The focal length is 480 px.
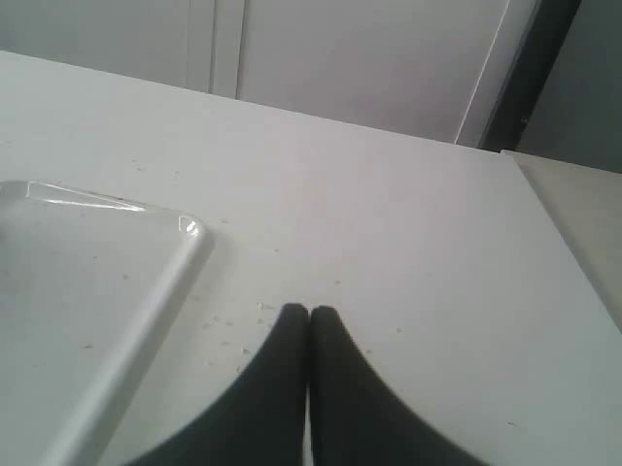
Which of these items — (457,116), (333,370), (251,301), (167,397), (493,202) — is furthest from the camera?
(457,116)

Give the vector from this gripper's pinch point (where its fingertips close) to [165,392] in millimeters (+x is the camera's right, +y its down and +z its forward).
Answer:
(-84, 74, 163)

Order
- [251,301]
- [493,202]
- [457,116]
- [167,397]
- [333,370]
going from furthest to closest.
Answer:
1. [457,116]
2. [493,202]
3. [251,301]
4. [167,397]
5. [333,370]

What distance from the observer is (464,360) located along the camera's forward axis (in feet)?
1.093

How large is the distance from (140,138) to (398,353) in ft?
1.166

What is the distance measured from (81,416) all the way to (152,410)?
1.44 inches

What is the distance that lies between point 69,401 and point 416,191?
1.223 ft

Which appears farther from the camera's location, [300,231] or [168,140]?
[168,140]

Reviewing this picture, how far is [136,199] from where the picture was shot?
424 mm

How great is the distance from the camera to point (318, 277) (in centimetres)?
38.1

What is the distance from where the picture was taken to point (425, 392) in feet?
1.010

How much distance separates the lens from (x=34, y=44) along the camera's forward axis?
79.5 cm

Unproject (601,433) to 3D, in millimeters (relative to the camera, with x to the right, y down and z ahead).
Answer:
(181, 138, 300)

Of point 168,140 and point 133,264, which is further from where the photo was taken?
point 168,140

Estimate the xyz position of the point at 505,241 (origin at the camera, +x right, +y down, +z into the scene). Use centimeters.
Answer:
(18.8, 2.8, 46.3)

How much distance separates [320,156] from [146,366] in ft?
1.052

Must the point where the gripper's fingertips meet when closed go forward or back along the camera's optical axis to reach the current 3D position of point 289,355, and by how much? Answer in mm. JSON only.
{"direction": "back", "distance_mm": 31}

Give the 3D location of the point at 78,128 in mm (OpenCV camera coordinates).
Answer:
(-247, -89, 516)

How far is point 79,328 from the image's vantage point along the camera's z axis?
31.5cm

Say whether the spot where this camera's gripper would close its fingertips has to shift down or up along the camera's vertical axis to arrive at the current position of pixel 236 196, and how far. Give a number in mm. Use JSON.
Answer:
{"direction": "up", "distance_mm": 47}

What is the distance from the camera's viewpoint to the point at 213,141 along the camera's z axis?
542 mm

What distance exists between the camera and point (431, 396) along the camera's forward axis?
306mm

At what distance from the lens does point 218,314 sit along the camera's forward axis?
336mm

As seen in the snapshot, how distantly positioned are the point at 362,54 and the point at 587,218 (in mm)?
383

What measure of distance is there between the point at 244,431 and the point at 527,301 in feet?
1.247

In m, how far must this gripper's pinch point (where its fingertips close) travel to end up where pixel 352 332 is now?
0.228

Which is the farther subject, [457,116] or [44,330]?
[457,116]
